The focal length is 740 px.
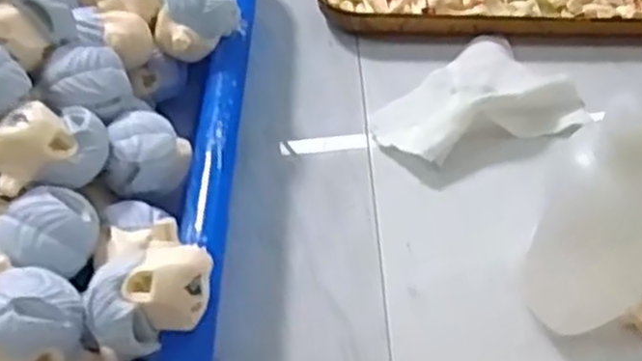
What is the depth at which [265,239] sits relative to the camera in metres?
0.245

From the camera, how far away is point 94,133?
211 mm

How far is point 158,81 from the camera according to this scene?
259mm

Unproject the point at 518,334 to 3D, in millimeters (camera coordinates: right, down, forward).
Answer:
(58, 46, 217)

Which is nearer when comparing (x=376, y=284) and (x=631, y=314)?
(x=631, y=314)

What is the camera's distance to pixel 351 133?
26.9 centimetres

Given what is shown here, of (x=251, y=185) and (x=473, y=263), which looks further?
(x=251, y=185)

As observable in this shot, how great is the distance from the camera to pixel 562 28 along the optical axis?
28.2cm

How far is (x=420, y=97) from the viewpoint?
10.77 inches

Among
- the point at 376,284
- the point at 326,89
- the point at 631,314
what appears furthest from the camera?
the point at 326,89

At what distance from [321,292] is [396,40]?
11.3 cm

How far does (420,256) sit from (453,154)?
3.9 centimetres

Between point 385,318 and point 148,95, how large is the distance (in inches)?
4.21

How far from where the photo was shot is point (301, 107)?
27.9 centimetres

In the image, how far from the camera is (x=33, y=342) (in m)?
0.177

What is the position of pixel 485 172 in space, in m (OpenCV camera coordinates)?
(0.056, -0.002, 0.248)

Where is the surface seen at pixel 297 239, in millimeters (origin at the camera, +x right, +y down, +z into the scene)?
(-6, 19, 245)

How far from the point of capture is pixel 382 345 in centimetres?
22.1

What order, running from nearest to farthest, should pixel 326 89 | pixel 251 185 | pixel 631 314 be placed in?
1. pixel 631 314
2. pixel 251 185
3. pixel 326 89

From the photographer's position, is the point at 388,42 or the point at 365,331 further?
the point at 388,42

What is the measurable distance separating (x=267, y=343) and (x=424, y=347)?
0.045 m

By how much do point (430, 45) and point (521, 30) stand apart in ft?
0.123

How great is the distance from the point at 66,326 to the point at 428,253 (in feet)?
0.346
